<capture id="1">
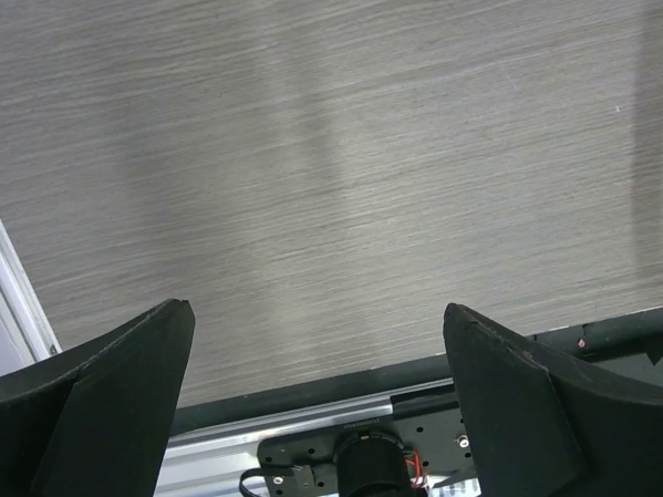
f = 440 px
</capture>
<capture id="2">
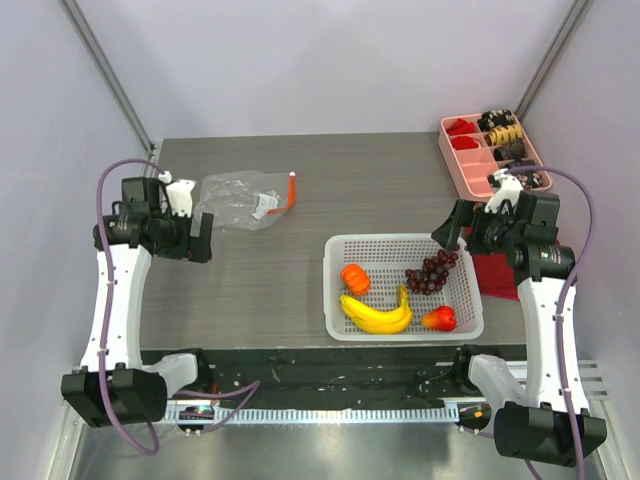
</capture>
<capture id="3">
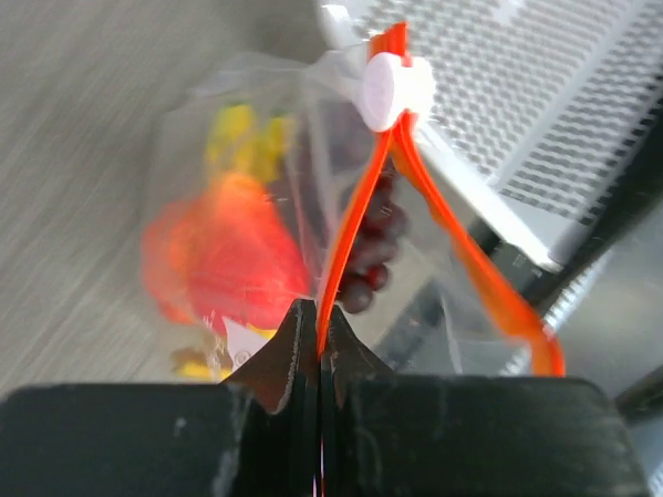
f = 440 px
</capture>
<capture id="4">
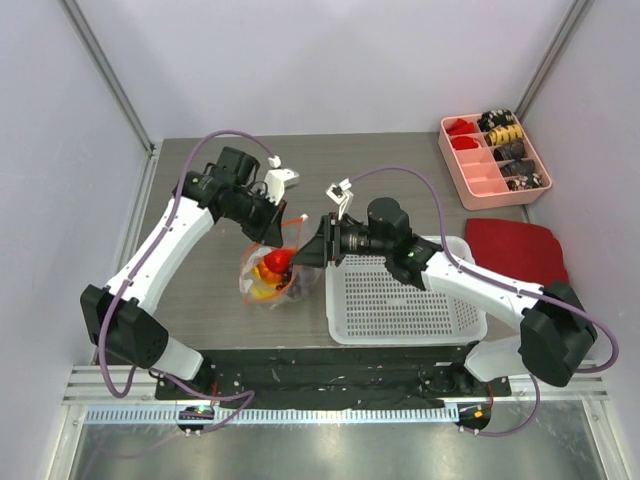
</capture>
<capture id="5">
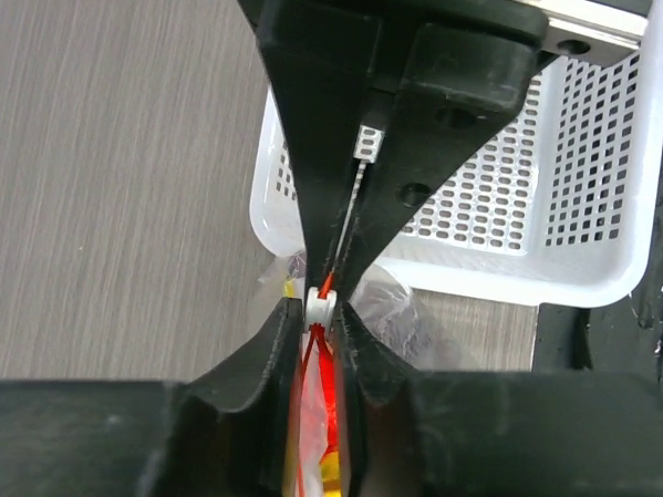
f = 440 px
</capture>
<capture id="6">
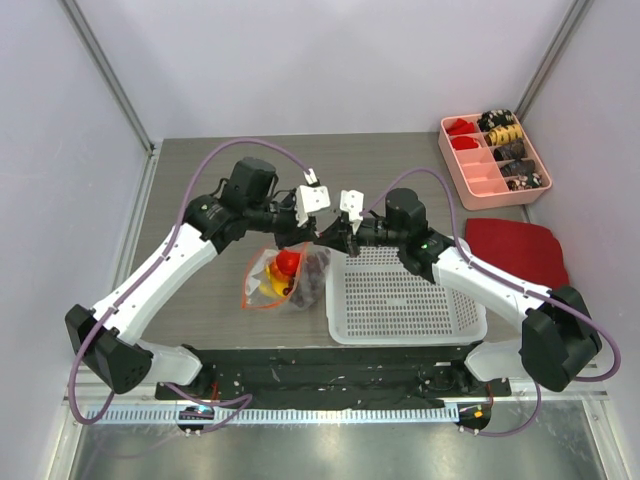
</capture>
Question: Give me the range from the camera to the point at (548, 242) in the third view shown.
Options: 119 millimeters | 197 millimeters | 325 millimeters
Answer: 325 millimeters

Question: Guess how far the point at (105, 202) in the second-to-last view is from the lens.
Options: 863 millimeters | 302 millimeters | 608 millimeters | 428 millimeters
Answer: 428 millimeters

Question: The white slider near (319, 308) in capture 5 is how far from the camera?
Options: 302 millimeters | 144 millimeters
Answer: 144 millimeters

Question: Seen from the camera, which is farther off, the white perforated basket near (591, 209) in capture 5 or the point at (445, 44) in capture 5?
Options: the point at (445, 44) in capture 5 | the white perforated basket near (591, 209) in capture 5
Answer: the white perforated basket near (591, 209) in capture 5

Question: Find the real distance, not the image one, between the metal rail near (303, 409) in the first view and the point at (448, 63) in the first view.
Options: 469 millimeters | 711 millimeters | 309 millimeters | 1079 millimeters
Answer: 309 millimeters

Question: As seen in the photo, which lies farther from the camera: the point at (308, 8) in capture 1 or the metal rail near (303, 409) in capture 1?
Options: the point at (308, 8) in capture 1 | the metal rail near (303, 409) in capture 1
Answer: the metal rail near (303, 409) in capture 1

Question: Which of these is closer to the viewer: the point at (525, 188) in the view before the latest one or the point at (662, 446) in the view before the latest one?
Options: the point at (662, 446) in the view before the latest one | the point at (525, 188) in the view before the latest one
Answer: the point at (662, 446) in the view before the latest one

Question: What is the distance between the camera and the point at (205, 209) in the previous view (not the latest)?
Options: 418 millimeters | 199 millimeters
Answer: 418 millimeters

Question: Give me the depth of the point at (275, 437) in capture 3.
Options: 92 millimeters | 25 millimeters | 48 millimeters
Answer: 48 millimeters

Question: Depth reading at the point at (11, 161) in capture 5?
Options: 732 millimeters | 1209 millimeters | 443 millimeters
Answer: 443 millimeters

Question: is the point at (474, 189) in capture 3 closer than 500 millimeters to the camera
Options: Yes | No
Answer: Yes

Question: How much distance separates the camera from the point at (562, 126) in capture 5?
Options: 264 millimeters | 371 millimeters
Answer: 371 millimeters

